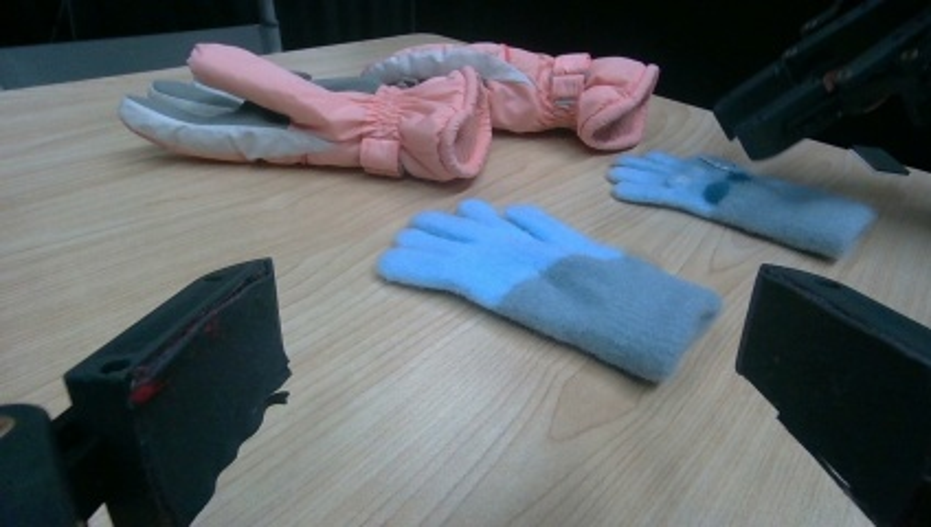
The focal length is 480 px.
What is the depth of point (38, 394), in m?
0.148
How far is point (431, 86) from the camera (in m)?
0.282
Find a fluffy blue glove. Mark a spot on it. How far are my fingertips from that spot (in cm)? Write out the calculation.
Where the fingertips would meet: pixel (506, 295), depth ≈ 11.4 cm
Fluffy blue glove: pixel (508, 258), depth ≈ 20.1 cm
Ahead = object depth − fingertip depth = 20.1 − 11.4 = 8.7 cm
Right of the fingertips ≈ 0.8 cm
Down from the fingertips ≈ -1.0 cm
Distance = √(ahead² + right² + down²) = √(8.7² + 0.8² + (-1.0)²) = 8.8 cm
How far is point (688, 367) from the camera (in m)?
0.173
